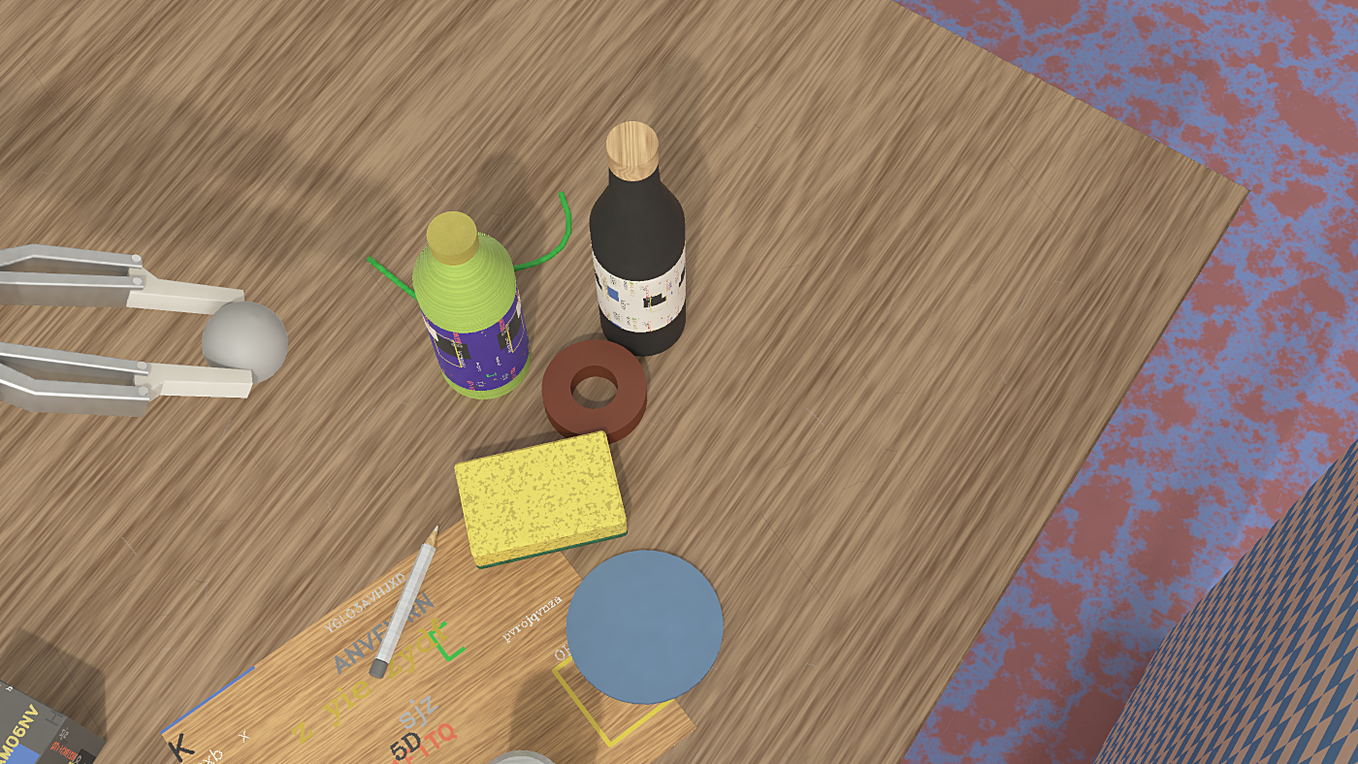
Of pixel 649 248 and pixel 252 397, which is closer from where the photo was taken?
pixel 649 248

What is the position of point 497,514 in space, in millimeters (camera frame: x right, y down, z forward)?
(-118, 86, 1099)

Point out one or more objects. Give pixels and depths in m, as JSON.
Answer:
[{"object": "sponge", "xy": [540, 499], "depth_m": 1.103}]

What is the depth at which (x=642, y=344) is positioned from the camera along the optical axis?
1159 mm

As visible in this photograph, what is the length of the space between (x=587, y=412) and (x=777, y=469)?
0.133m

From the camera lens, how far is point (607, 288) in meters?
1.098

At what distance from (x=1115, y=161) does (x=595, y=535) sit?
1.550 feet

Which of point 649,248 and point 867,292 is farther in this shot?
point 867,292

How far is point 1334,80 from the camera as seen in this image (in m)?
2.326

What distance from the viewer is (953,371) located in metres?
1.171

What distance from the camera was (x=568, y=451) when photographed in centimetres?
111.6

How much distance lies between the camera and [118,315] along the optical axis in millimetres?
1193

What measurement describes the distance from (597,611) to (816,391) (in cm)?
21.5

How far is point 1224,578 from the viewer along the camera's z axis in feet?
5.805

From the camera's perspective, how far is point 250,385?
2.780 feet

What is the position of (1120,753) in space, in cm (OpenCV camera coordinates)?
(45.2, 38.1, 174.1)

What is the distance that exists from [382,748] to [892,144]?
0.558 m

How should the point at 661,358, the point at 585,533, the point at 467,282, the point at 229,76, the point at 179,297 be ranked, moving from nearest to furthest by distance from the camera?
the point at 179,297, the point at 467,282, the point at 585,533, the point at 661,358, the point at 229,76
